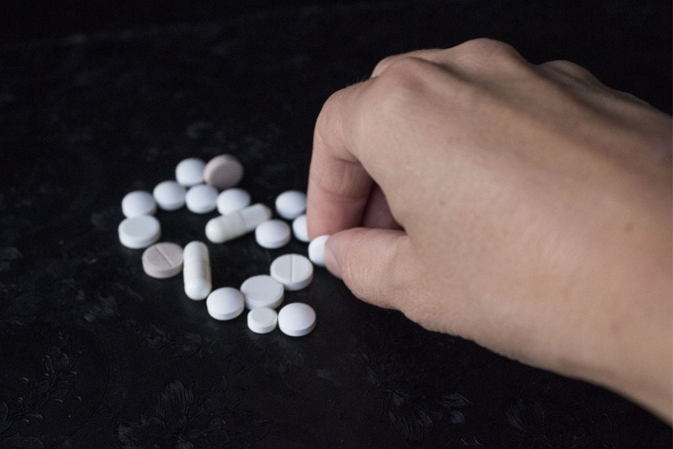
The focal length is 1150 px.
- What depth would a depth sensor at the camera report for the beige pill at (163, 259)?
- 331 millimeters.
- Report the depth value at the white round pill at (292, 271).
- 329 millimeters.
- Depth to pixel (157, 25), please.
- 444 millimeters.
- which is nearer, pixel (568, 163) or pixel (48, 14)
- Pixel (568, 163).
